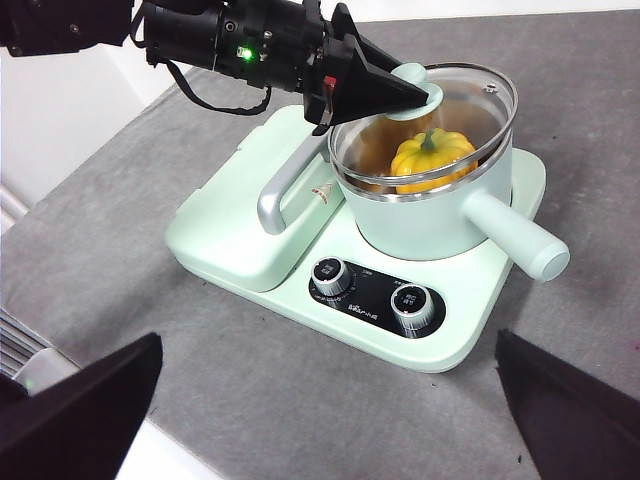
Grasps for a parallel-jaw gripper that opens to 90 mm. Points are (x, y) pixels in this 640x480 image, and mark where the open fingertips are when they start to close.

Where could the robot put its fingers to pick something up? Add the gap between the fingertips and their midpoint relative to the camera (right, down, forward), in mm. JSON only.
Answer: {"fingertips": [[383, 319], [446, 301]], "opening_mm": 54, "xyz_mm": [71, 59, 371]}

